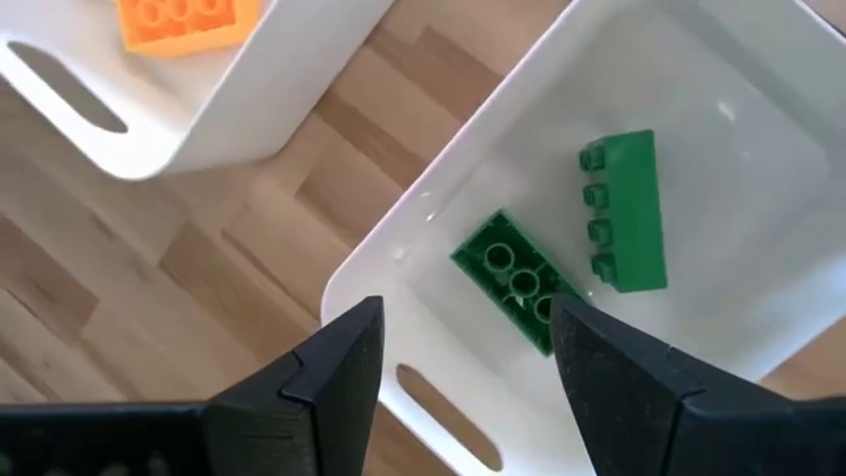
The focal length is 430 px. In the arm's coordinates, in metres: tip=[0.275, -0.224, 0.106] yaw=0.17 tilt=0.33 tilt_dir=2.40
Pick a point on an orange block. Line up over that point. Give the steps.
Orange block: pixel (181, 21)
Where the gripper would land: (495, 258)
Offset right in the image ≈ -0.152 m
Offset up in the image ≈ 0.113 m
Image right, in the arm's axes = (cos(yaw), sin(yaw)) = (cos(0.17), sin(0.17)) = (0.986, 0.169)
Image up, in the arm's axes = (-sin(yaw), cos(yaw)) = (-0.169, 0.986)
Move = offset right × image right + offset up × image up = -0.152 × (0.986, 0.169) + 0.113 × (-0.169, 0.986) = (-0.169, 0.086) m
Target = tip + move = (0.275, -0.224) + (-0.169, 0.086) = (0.106, -0.138) m
Distance to move = √((-0.169)² + 0.086²) = 0.190 m
Lined up before the move (within 0.02 m)? 0.190 ≥ 0.02, so no
